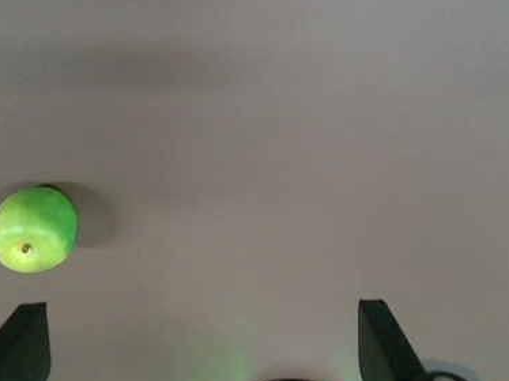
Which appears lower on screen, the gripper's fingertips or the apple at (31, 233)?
the gripper's fingertips
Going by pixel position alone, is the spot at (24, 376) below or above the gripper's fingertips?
below
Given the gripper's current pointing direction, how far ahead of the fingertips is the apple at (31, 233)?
31.8 centimeters
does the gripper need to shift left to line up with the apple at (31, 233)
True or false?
true
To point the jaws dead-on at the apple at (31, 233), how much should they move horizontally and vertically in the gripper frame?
left 17.8 centimeters / down 8.4 centimeters
